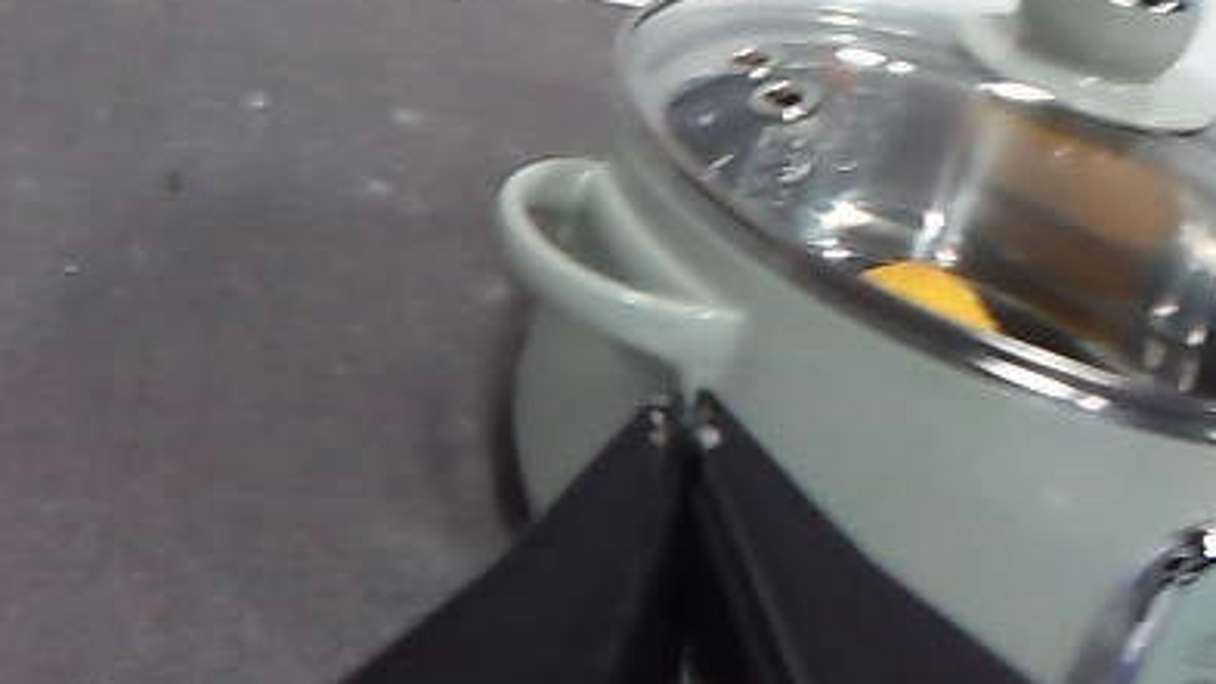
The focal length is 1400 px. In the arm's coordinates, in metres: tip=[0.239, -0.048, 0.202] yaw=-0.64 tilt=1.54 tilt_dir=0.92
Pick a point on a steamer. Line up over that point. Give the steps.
Steamer: at (970, 400)
Spot straight below the gripper: below the picture
Error right in the picture ~ 0.074 m
Error up in the picture ~ 0.129 m
Picture right, in the arm's axes = (cos(yaw), sin(yaw)) = (cos(-0.64), sin(-0.64)) = (0.802, -0.597)
Picture up, in the arm's axes = (-sin(yaw), cos(yaw)) = (0.597, 0.802)
Move = error right * picture right + error up * picture up = 0.074 * (0.802, -0.597) + 0.129 * (0.597, 0.802) = (0.136, 0.059) m
New position = tip + move = (0.239, -0.048) + (0.136, 0.059) = (0.375, 0.011) m
Length of the move = sqrt(0.136**2 + 0.059**2) = 0.148 m
Already lined up (within 0.02 m)? 0.148 >= 0.02, so no
